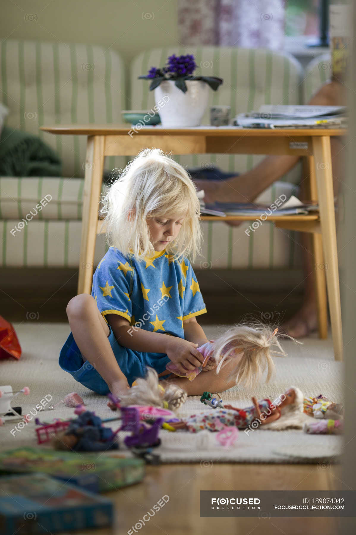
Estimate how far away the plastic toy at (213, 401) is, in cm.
228.8
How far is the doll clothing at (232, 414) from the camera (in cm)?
217.4
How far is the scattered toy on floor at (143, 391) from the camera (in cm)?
223.1
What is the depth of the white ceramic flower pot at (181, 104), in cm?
266.3
